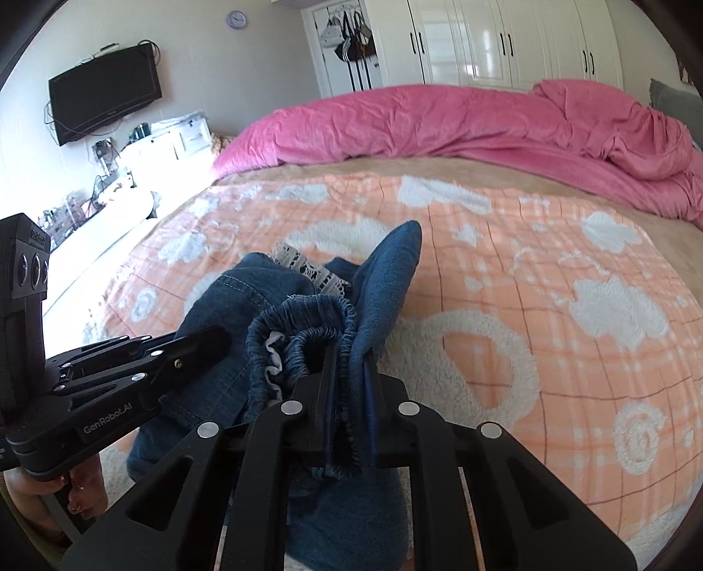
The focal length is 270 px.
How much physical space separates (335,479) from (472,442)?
0.059m

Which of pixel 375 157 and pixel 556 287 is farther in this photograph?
pixel 375 157

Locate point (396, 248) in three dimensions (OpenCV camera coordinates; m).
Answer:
(0.030, -0.025, 0.167)

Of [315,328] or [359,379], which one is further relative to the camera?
[315,328]

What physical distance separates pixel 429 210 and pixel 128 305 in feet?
1.591

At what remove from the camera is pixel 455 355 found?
18.7cm

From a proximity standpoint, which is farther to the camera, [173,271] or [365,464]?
[173,271]

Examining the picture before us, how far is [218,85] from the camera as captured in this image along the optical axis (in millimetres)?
1507

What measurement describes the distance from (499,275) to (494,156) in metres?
0.430

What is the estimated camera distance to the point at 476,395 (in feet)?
0.521

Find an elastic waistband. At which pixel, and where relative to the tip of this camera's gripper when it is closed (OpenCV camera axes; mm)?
(308, 338), offset (-20, -13, -6)

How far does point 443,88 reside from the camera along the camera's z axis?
1.770ft

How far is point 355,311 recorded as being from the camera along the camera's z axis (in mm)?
130

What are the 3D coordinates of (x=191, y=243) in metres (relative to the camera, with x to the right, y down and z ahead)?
(-0.282, -0.081, 0.421)

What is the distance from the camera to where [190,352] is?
0.122 m

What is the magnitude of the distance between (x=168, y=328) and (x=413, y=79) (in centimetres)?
261.1

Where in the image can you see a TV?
[106, 106]

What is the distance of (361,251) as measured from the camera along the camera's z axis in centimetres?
31.0

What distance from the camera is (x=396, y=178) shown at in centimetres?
40.7
